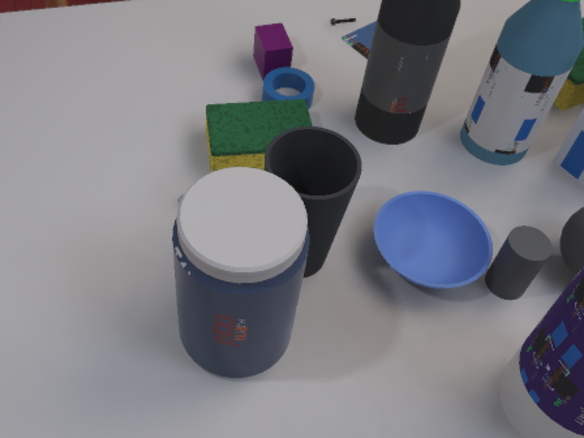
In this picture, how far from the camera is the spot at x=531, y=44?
Estimated at 523mm.
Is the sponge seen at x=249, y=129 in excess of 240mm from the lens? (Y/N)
Y
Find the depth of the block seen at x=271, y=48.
Looks like 634mm.
